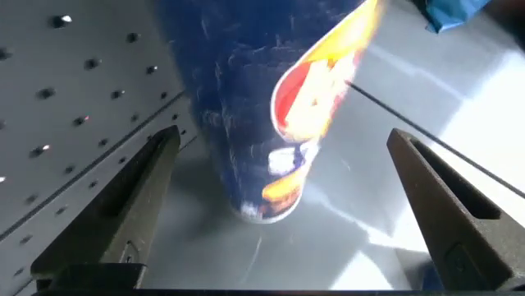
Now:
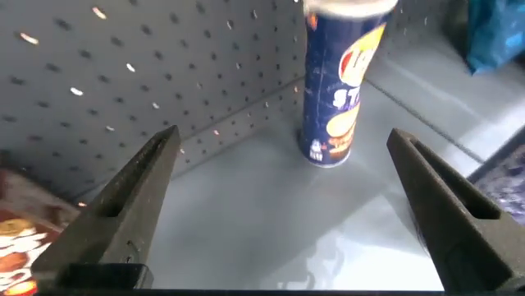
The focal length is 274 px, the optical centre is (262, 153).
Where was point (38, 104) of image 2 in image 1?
out of view
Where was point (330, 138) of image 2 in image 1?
[270, 202]
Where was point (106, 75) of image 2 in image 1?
out of view
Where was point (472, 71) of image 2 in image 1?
[436, 28]
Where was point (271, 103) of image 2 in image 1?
[161, 130]
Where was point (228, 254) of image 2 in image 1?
out of view
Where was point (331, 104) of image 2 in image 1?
[266, 167]
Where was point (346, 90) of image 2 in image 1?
[294, 148]
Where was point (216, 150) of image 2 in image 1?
hidden
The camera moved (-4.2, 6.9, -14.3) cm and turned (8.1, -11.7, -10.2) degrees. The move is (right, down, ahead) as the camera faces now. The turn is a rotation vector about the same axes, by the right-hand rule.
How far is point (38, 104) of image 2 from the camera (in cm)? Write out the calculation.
Match in image 1: out of view, so can't triangulate
Depth by eye ≈ 20.5 cm
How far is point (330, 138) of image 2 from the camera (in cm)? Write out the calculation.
Match in image 1: (270, 202)
Lens distortion: small
Without the rotation = (270, 202) rotated by (-8.1, 11.7, 10.2) degrees = (315, 251)
Disparity in y = 251 − 138 = 113 px
Pixels from centre = 251 − 153 = 98 px
Depth = (focal length × move down − pixels from centre × move ahead) ÷ disparity = (274 × 6.9 − 98 × (-14.3)) ÷ 113 = (1890.6 − (-1401.4)) ÷ 113 = 3292 ÷ 113 = 29.1 cm
